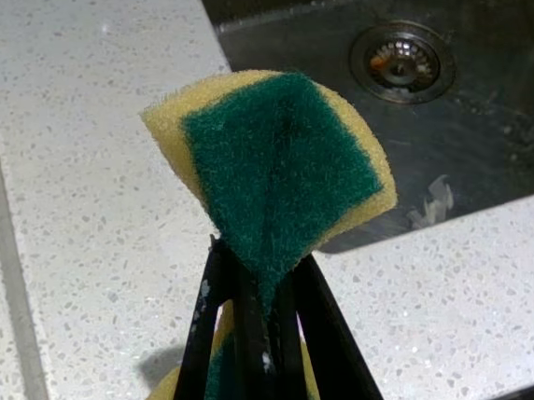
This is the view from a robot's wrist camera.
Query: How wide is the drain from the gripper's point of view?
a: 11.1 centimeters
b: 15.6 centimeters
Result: a
